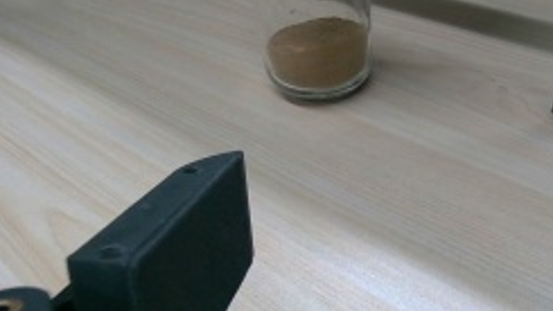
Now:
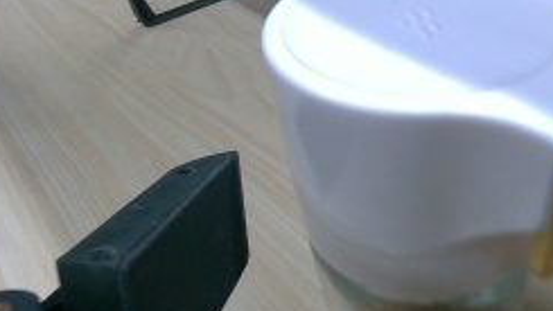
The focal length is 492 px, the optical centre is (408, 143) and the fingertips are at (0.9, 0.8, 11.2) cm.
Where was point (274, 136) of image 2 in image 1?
[213, 14]
